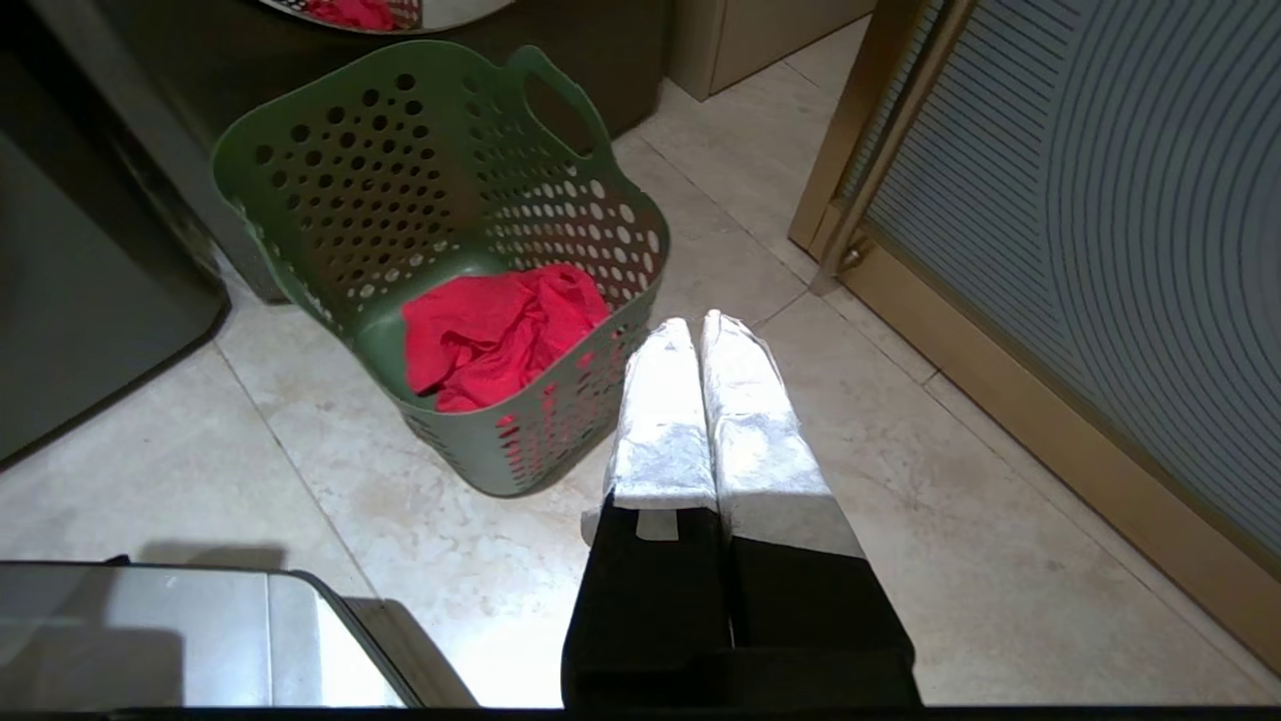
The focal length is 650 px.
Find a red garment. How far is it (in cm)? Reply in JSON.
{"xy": [500, 330], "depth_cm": 72.4}
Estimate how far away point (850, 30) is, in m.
1.179
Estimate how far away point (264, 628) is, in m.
0.415
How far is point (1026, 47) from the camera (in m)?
0.535
